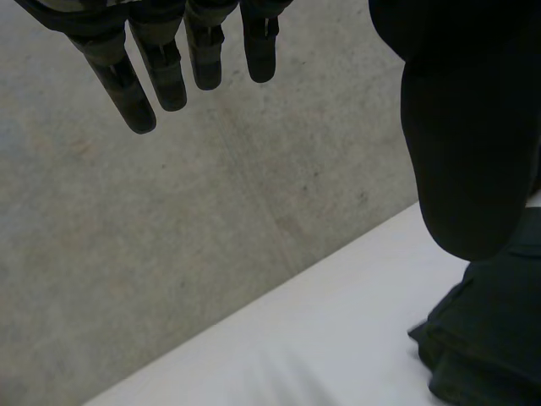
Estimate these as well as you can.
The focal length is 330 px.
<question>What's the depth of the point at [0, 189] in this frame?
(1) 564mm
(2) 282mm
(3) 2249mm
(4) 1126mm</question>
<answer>1</answer>
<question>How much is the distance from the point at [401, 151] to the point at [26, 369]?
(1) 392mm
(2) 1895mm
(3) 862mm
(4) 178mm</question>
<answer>3</answer>
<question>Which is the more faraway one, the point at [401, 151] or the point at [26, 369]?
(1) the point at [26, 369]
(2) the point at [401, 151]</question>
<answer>2</answer>
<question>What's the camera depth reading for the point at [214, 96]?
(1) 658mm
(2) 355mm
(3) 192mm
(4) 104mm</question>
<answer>1</answer>
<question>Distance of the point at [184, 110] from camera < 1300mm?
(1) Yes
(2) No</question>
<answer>1</answer>
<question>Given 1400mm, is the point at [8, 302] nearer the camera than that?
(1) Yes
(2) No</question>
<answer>1</answer>
